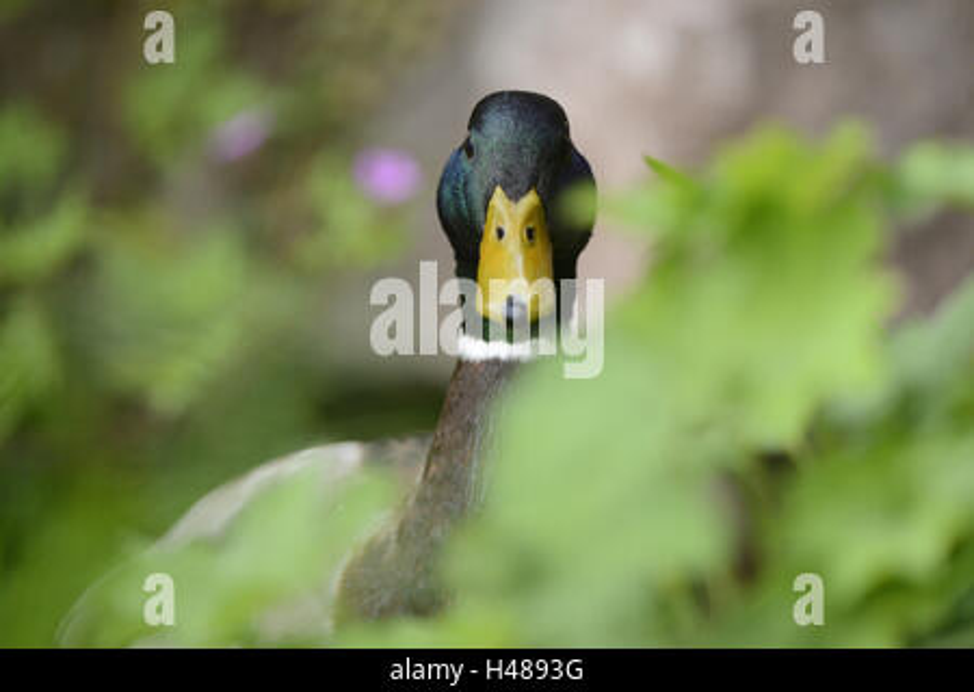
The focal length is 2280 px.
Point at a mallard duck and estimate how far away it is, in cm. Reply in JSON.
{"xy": [505, 273], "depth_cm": 61.0}
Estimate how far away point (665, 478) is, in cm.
38.9
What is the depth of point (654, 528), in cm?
38.6
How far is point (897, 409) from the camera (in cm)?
41.2
